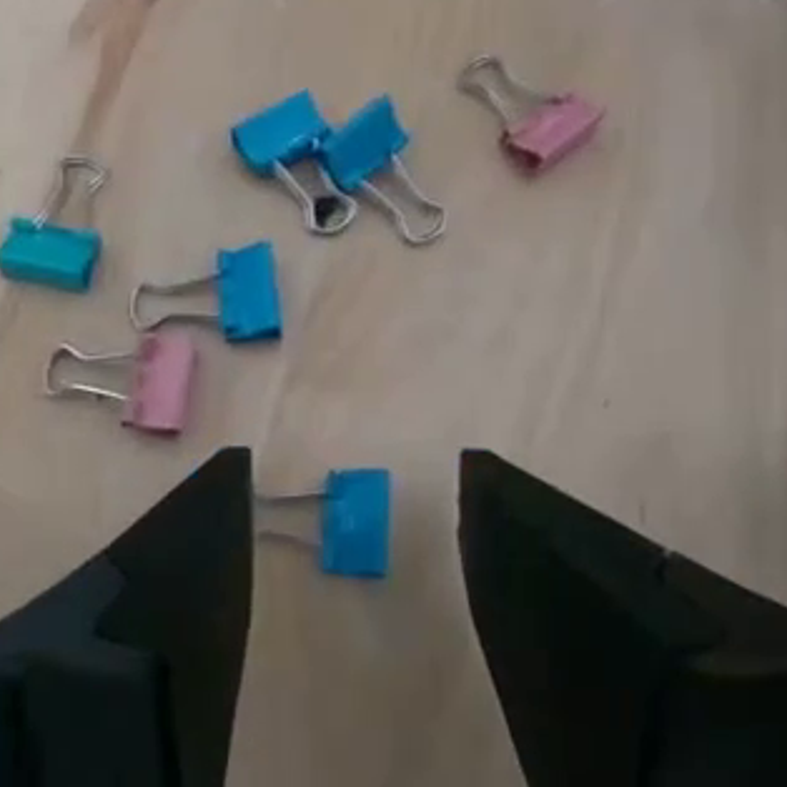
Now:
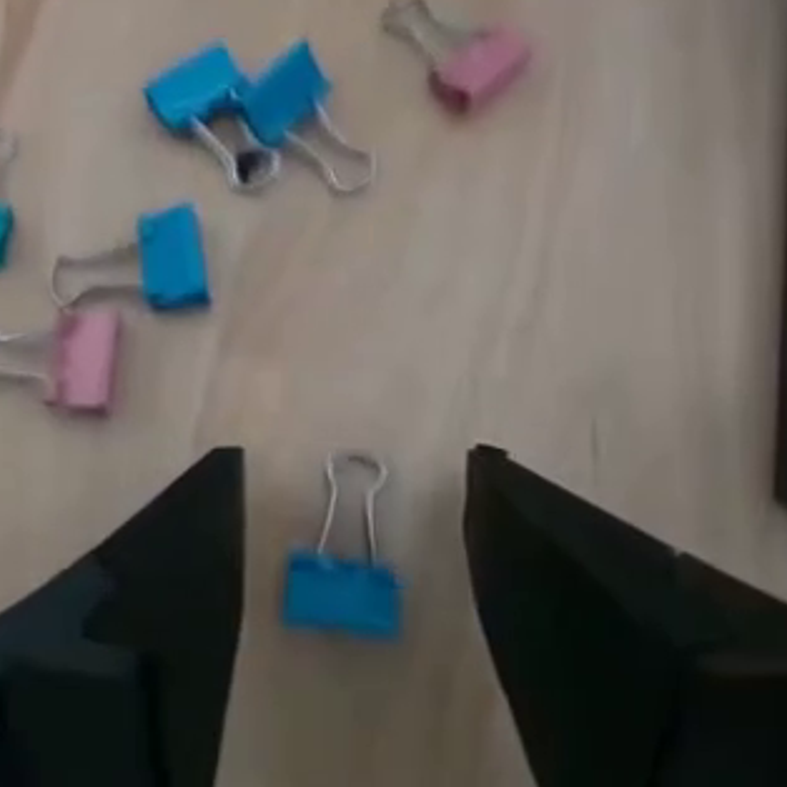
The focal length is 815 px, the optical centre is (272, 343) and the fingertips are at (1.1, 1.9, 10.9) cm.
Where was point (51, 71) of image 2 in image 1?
[144, 107]
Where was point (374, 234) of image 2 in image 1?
[441, 283]
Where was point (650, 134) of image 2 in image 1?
[711, 206]
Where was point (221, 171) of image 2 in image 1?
[300, 214]
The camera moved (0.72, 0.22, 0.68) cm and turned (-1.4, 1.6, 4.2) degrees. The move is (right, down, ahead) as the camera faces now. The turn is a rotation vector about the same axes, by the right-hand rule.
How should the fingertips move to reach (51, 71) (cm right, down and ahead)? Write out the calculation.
In image 1: (144, 107)
Lens distortion: small
Corrected for the turn = (144, 107) rotated by (1.4, -1.6, -4.2) degrees = (102, 95)
Shift in x = 102 - 51 = 51 px
Pixels from centre = 102 - 272 = -170 px
Depth = (focal length · move right - pixels from centre · move ahead) / shift = (815 · 0.72 - (-170) · 0.68) / 51 = (586.8 - (-115.6)) / 51 = 702.4 / 51 = 13.8 cm
Right of the camera = (x - centre x) · depth / focal length = (51 - 272) · 13.8 / 815 = -3.7 cm
Down from the camera = (y - centre y) · depth / focal length = (71 - 343) · 13.8 / 815 = -4.6 cm
Offset = (right, down, depth) - fingertips = (-3.7, -4.6, 13.8) - (1.1, 1.9, 10.9) = (-4.8, -6.5, 2.9) cm
Would closing now pinch that exact spot? no
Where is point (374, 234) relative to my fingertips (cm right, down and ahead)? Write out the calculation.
In image 1: (441, 283)
Lens distortion: small
Corrected for the turn = (441, 283) rotated by (1.4, -1.6, -4.2) degrees = (412, 252)
Shift in x = 412 - 374 = 38 px
Pixels from centre = 412 - 272 = 140 px
Depth = (focal length · move right - pixels from centre · move ahead) / shift = (815 · 0.72 - 140 · 0.68) / 38 = (586.8 - 95.2) / 38 = 491.6 / 38 = 12.9 cm
Right of the camera = (x - centre x) · depth / focal length = (374 - 272) · 12.9 / 815 = 1.6 cm
Down from the camera = (y - centre y) · depth / focal length = (234 - 343) · 12.9 / 815 = -1.7 cm
Offset = (right, down, depth) - fingertips = (1.6, -1.7, 12.9) - (1.1, 1.9, 10.9) = (0.5, -3.6, 2.0) cm
Would closing now pinch that exact spot? no
